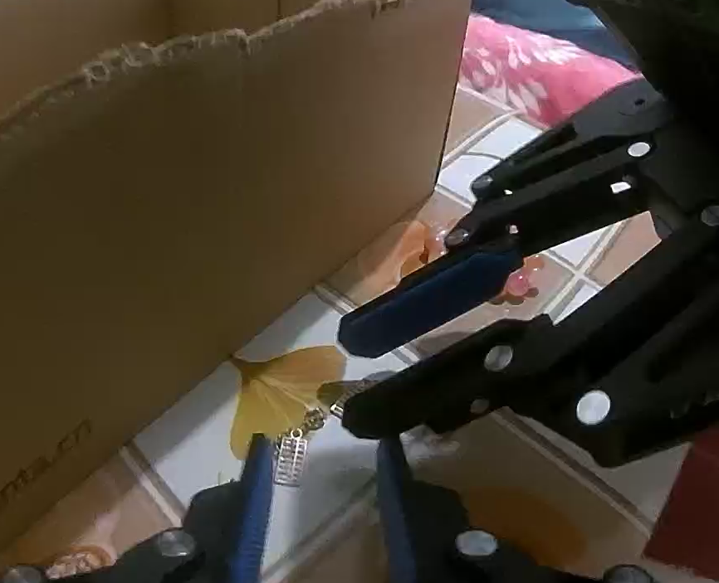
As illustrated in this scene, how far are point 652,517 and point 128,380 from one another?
0.170 meters

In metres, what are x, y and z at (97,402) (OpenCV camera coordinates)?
(-0.071, 0.029, 0.123)

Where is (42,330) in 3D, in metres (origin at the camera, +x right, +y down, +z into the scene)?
(-0.069, 0.008, 0.096)

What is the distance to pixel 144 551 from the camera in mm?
71

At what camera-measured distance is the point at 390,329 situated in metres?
0.153

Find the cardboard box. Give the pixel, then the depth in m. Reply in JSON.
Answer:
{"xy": [57, 259], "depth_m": 0.092}

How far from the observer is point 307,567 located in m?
0.122

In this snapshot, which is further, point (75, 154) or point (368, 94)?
point (368, 94)

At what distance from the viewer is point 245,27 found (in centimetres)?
27.0

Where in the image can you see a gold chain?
(291, 454)

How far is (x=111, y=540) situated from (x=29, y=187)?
0.327 ft

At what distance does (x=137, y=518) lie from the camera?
0.412ft

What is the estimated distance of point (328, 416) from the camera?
15.8 cm

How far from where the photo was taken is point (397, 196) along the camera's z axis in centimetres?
22.3

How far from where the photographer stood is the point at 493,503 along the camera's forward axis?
140mm

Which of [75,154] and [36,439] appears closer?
[75,154]

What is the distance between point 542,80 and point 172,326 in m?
0.355

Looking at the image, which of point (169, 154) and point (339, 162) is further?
point (339, 162)

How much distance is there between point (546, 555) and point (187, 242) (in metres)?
0.134
